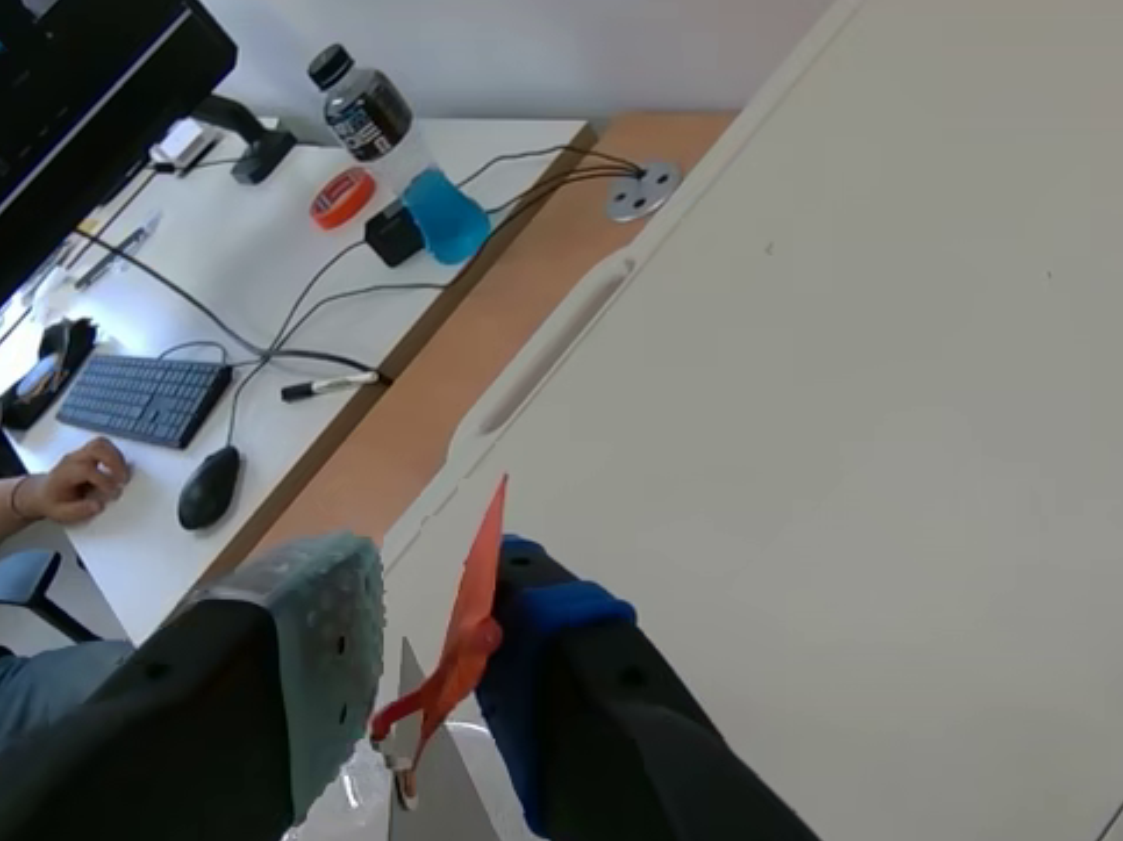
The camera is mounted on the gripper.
Q: Tell me the width of the blue solution @ <452, 221> in the real world.
A: 5.7 centimeters wide.
Q: How long is the blue solution @ <452, 221> physically?
A: It comes to about 8.8 centimeters.
